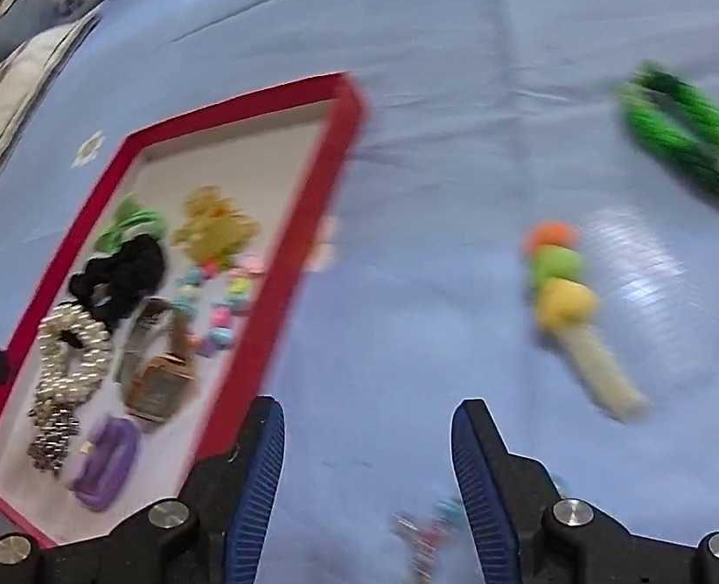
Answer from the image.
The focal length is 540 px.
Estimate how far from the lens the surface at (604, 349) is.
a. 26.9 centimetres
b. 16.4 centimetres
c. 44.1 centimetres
b
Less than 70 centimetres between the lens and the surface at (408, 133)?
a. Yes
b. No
a
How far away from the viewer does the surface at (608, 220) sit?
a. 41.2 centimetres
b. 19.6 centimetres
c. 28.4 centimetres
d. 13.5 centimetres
b
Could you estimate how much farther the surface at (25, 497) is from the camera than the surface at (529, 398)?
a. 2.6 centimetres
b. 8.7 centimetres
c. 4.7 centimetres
b
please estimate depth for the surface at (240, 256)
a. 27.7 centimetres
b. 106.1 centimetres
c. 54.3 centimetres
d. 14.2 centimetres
a
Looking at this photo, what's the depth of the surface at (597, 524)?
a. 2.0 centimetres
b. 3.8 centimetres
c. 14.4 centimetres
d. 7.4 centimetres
d
